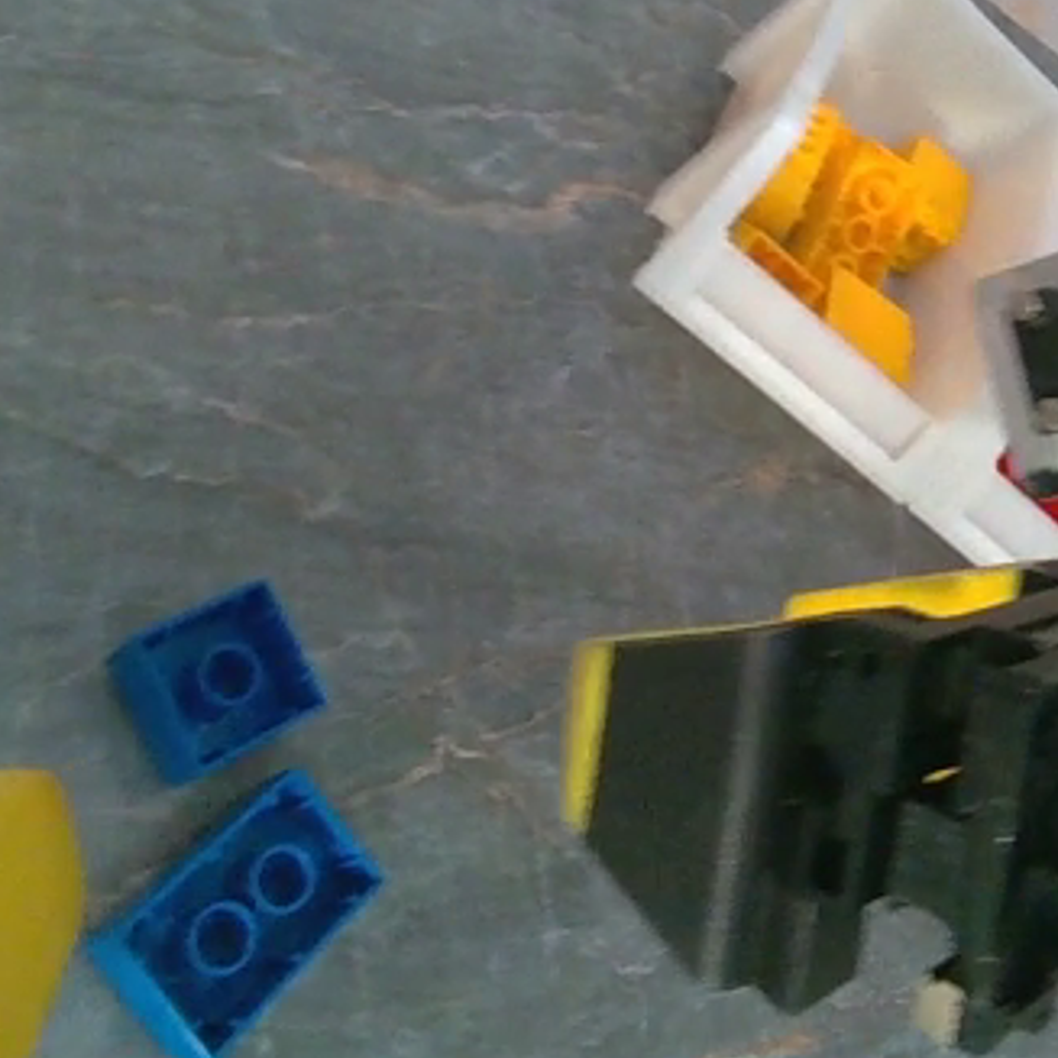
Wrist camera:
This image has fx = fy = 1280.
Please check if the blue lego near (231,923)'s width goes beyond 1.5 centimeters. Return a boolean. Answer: true
